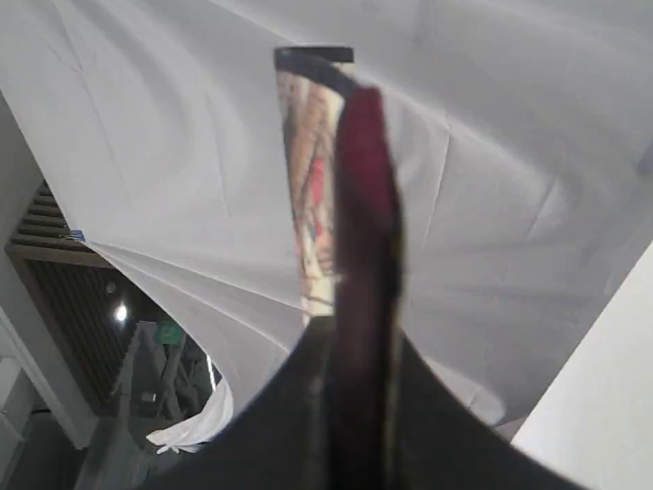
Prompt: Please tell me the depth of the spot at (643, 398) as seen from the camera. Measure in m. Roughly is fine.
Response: 0.39 meters

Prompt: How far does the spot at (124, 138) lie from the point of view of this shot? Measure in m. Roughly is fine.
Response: 1.52 meters

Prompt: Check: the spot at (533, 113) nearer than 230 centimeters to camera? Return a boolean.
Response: True

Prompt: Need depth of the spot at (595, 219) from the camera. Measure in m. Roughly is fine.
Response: 1.42 meters

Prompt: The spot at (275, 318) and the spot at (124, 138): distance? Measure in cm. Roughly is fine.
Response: 86 centimeters

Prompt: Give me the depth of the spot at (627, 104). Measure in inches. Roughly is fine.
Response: 44 inches

